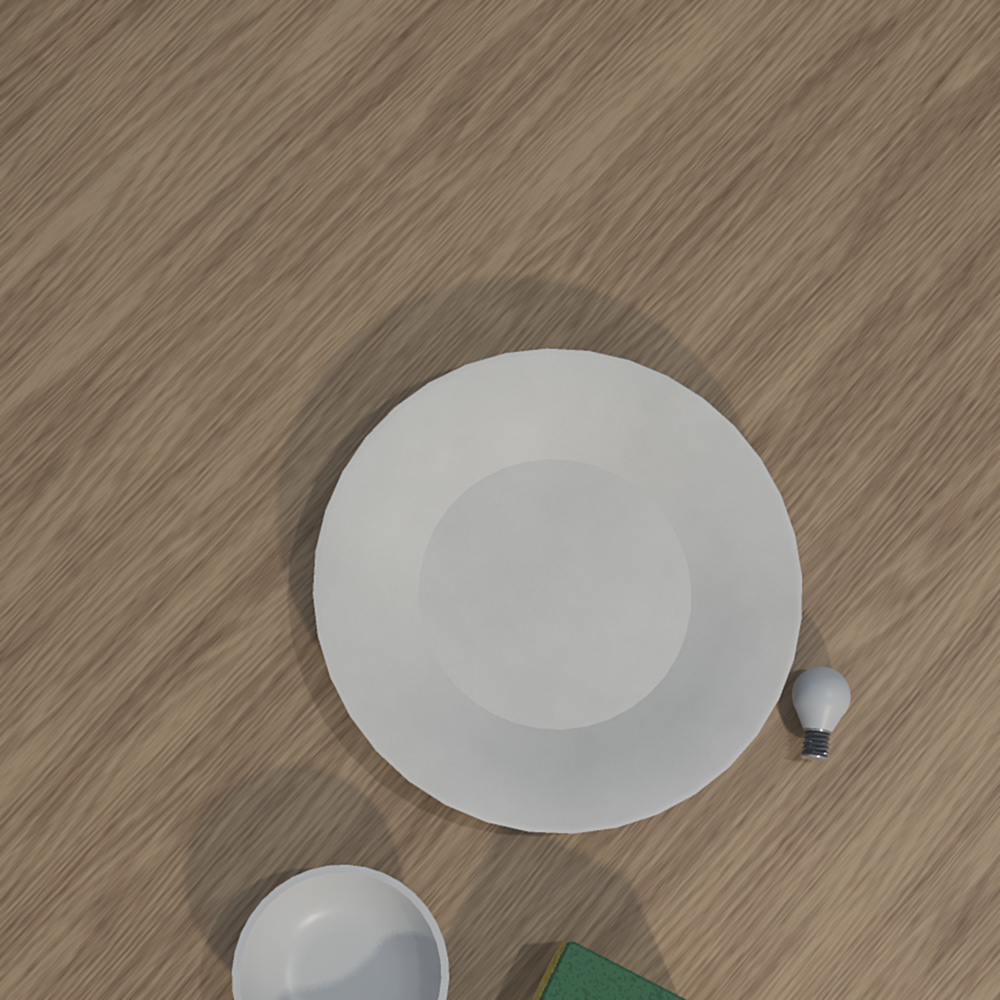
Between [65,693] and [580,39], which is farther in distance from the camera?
[580,39]

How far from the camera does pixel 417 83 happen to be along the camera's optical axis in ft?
2.908

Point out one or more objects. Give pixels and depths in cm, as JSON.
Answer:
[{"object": "plate", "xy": [557, 591], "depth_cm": 83.8}]

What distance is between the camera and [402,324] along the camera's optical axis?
2.830 ft

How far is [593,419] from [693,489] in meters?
0.052

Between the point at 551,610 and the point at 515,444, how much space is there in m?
0.073

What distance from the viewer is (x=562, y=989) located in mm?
773

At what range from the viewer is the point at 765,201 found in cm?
88.5

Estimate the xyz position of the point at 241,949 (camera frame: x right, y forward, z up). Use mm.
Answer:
(-101, 775, -176)

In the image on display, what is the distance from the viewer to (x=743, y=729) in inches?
32.01

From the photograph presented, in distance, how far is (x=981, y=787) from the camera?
83.6cm

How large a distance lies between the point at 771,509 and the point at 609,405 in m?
0.082

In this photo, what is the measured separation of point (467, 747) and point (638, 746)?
0.071m

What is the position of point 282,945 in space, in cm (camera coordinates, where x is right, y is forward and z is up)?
(-8.7, 79.8, -17.9)

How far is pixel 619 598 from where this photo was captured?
2.753 ft

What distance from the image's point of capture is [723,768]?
2.650 ft

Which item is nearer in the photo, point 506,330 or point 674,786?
point 674,786
